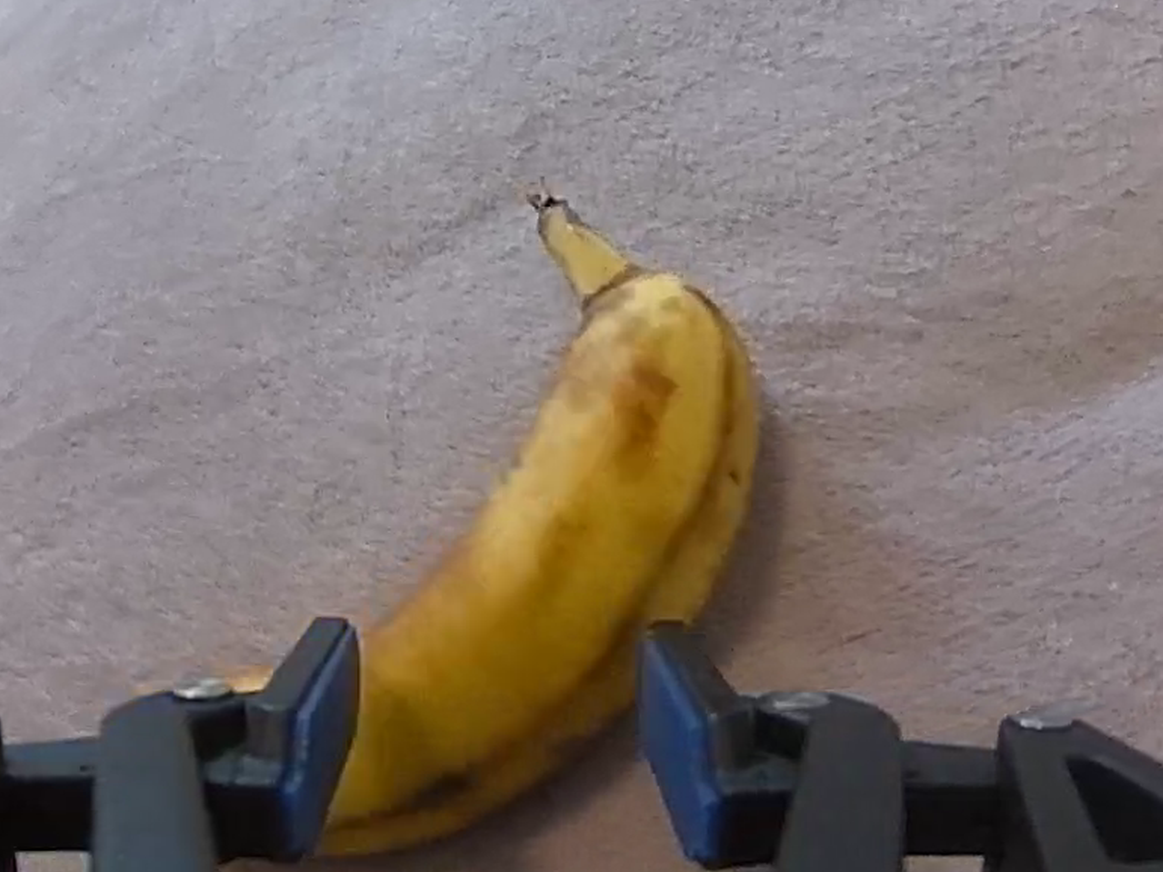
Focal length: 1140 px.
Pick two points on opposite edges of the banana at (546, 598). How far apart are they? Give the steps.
Physical size ≈ 10.3 cm
Edges: (449, 835), (679, 277)
Size in pixels = √((679 - 449)² + (835 - 277)²) = 604 px
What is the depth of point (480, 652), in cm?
17.1
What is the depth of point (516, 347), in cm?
24.1
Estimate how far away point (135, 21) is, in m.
0.456
